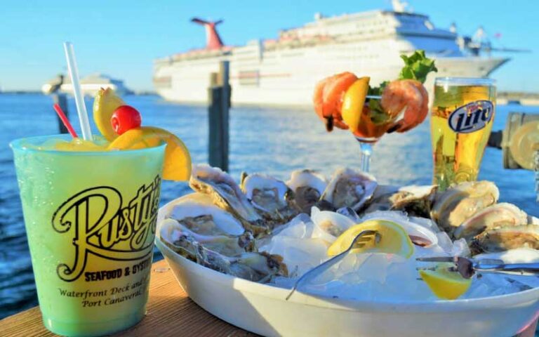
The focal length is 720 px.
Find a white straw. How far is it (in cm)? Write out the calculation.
Pixel: (77, 90)
Opposite edges: (67, 42), (88, 140)
Span in the image = √((88 − 67)² + (140 − 42)²) = 100 px
Real span ≈ 7.1 cm
Depth = focal length × real span / span in the image = 720 × 7.1 / 100 = 51.1 cm
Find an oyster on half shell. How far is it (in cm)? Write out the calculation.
Pixel: (230, 263)
Opposite edges: (161, 238), (286, 274)
Span in the image = √((286 − 161)² + (274 − 238)²) = 130 px
Real span ≈ 9.4 cm
Depth = focal length × real span / span in the image = 720 × 9.4 / 130 = 52.1 cm
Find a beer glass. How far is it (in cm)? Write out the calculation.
Pixel: (461, 128)
Opposite edges: (446, 188), (468, 78)
Span in the image = √((468 − 446)² + (188 − 78)²) = 112 px
Real span ≈ 12.5 cm
Depth = focal length × real span / span in the image = 720 × 12.5 / 112 = 80.4 cm
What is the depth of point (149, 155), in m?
0.49
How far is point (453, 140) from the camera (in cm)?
81.1
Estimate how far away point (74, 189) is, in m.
0.47
